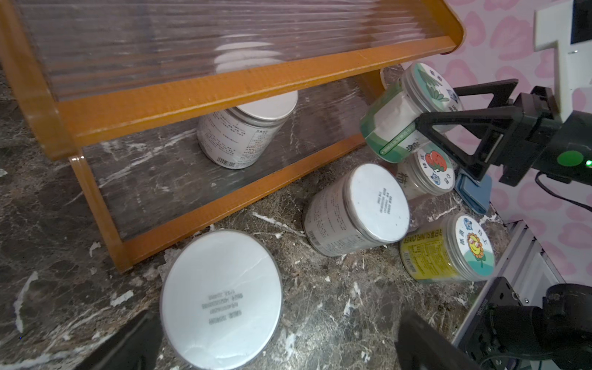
Operator: the depth at the surface at <342, 97>? A rough figure will do.
Robot: approx. 47 cm
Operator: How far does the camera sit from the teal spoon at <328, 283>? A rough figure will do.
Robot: not found
Operator: Where in the image can you see a white-lidded container?
Robot: <363, 211>
Operator: Find the orange-framed shelf. Give the pixel, then the depth in cm.
Robot: <237, 84>, 16 cm
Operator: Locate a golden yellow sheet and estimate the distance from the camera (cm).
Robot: can't see any golden yellow sheet
